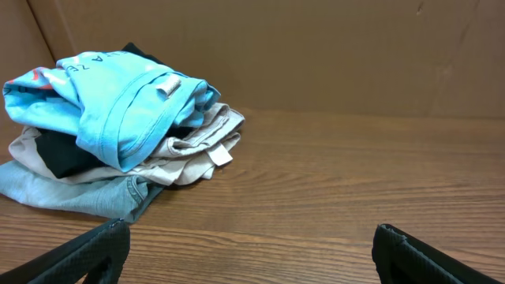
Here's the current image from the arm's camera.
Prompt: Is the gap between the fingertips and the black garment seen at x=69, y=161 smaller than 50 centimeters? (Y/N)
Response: Y

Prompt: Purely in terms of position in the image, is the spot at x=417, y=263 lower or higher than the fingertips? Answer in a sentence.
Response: The spot at x=417, y=263 is lower in the image.

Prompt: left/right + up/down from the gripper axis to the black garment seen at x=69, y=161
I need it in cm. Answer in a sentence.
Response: The in-plane displacement from the gripper axis to the black garment seen at x=69, y=161 amounts to 21.0 centimeters left and 7.4 centimeters down.

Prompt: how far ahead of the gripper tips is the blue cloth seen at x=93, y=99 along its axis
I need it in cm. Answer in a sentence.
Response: Depth-wise, along the approach, the blue cloth seen at x=93, y=99 lies in front of the fingers by 21.5 centimeters.

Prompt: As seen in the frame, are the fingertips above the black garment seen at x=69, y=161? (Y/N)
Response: N.

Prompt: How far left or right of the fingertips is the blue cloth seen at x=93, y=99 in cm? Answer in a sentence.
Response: Measured left/right from the fingertips, the blue cloth seen at x=93, y=99 sits 18.5 centimeters left.

